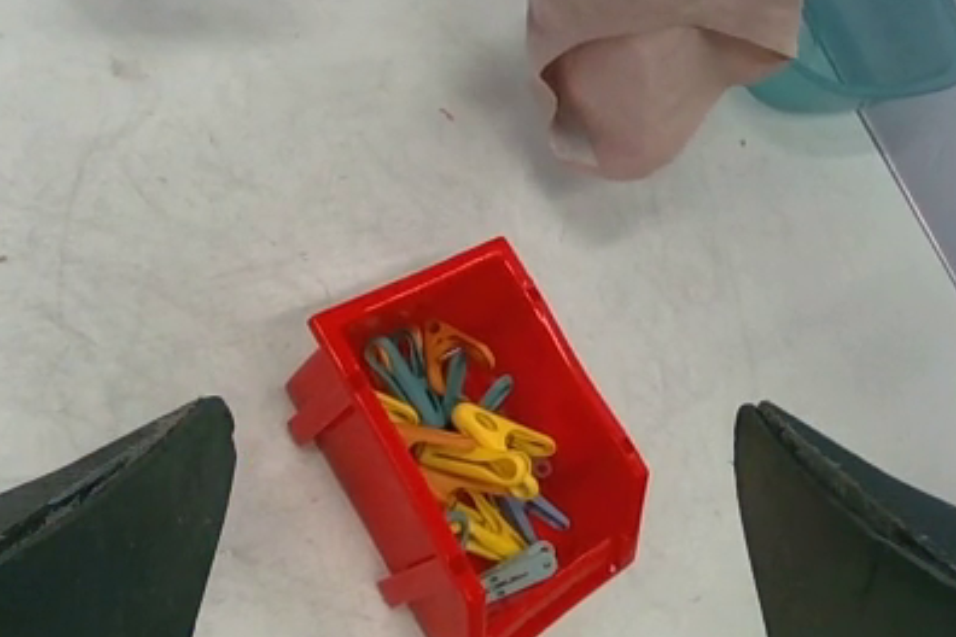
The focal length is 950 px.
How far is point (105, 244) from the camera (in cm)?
45.7
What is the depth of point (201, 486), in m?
0.134
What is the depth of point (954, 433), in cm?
74.1
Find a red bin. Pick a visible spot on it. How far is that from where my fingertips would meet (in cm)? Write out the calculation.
Where the fingertips would meet: at (486, 419), depth: about 14.9 cm
Red bin: at (484, 293), depth: about 48.7 cm
Forward = object depth - fingertip depth = 48.7 - 14.9 = 33.8 cm
Right of the fingertips: about -1.3 cm
Down from the fingertips: about -2.6 cm
Total distance = sqrt(forward^2 + right^2 + down^2) = sqrt(33.8^2 + (-1.3)^2 + (-2.6)^2) = 33.9 cm
